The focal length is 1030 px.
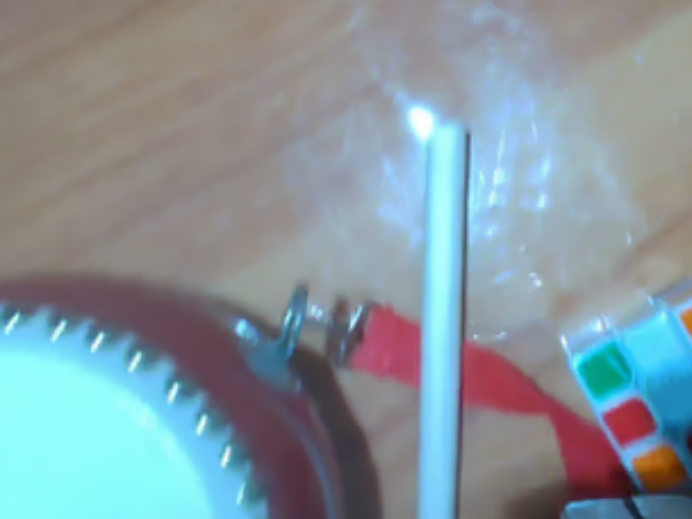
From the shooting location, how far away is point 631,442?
1.064 feet

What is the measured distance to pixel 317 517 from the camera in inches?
12.89

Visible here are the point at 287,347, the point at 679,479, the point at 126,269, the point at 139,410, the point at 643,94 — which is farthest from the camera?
the point at 126,269

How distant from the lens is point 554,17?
15.06 inches

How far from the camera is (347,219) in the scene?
39.8cm

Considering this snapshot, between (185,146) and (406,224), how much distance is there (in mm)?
91

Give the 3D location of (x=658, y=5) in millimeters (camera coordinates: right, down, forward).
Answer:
(116, -94, 376)

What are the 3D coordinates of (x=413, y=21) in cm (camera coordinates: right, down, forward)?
(2.6, -9.0, 39.2)

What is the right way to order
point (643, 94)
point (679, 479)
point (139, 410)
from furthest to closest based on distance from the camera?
point (643, 94)
point (679, 479)
point (139, 410)

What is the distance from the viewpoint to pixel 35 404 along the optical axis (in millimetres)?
298

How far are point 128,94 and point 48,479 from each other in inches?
6.68

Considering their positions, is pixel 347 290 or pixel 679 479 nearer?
pixel 679 479

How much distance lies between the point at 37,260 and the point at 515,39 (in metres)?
0.204

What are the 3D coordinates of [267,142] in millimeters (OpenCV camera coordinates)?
(-30, -45, 403)

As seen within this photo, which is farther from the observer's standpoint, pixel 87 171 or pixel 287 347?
pixel 87 171

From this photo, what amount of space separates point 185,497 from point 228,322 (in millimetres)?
71

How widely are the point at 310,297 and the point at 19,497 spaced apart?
139 mm

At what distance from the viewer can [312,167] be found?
1.311ft

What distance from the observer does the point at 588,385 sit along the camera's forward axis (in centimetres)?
32.7

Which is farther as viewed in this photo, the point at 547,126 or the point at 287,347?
the point at 547,126

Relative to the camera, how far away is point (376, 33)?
0.394 m

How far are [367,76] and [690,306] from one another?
0.152 meters

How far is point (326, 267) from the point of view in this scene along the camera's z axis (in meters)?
0.399
